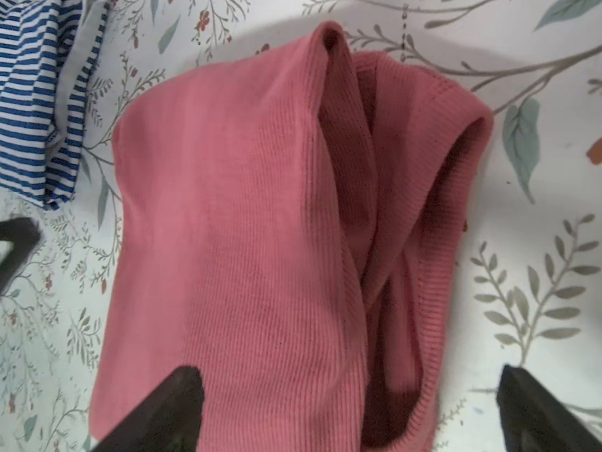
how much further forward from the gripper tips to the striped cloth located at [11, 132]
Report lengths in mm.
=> 245 mm
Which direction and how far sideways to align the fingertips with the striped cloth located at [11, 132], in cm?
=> left by 30.5 cm
